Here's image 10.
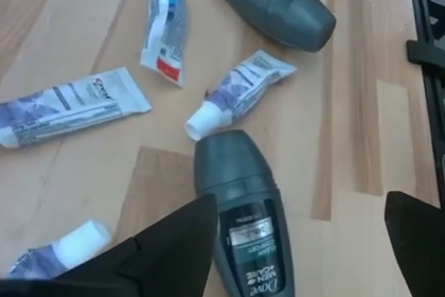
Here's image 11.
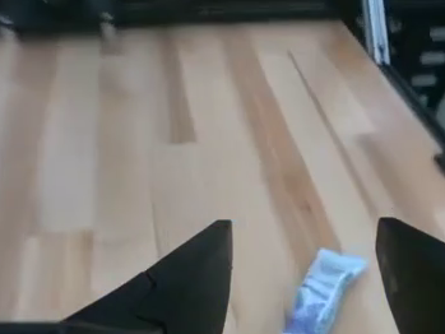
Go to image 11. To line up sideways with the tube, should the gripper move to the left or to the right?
right
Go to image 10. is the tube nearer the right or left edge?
left
